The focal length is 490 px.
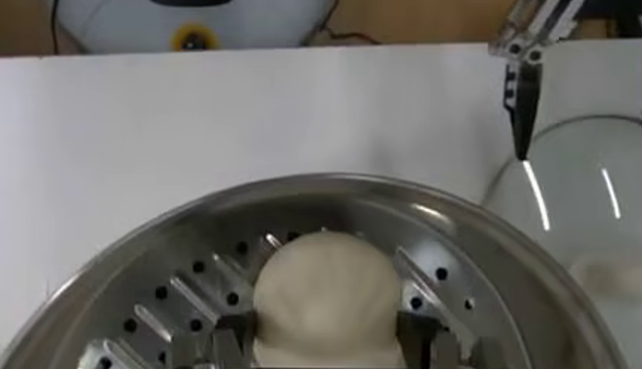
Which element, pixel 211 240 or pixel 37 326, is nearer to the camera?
pixel 37 326

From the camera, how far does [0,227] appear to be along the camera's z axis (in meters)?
0.36

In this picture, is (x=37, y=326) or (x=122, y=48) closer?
(x=37, y=326)

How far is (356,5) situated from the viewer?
3.967 ft

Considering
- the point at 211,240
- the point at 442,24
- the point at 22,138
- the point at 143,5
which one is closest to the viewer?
the point at 211,240

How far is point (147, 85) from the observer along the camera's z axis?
1.277ft

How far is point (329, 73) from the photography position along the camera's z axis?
0.42m

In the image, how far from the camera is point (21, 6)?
1060 mm

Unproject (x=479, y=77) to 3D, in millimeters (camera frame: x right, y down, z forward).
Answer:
(144, -96, 451)

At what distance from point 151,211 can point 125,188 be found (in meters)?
0.03

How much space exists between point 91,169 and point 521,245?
317mm

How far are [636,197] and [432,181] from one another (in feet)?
0.68

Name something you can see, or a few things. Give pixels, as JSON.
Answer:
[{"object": "held baozi", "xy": [325, 297]}]

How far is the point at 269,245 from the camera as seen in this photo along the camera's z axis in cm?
25.2

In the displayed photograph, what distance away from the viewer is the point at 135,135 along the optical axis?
1.262 ft

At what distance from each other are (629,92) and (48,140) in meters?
0.53

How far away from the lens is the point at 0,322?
355 millimetres

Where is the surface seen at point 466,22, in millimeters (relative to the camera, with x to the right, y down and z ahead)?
(368, -409, 1268)
